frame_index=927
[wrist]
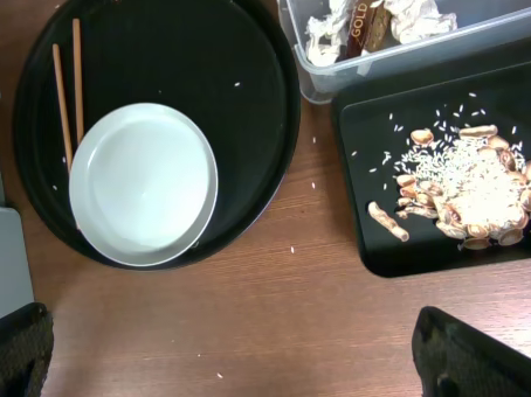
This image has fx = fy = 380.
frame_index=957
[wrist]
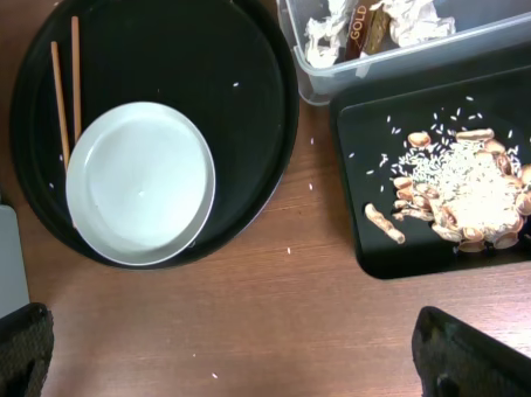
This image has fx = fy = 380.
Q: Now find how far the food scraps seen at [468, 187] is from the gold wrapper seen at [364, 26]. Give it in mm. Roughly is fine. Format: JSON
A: {"estimate_mm": 189}
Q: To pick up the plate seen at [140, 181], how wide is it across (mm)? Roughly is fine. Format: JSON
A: {"estimate_mm": 176}
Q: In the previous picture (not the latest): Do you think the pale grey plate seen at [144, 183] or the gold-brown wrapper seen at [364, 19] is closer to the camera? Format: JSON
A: {"estimate": "gold-brown wrapper"}
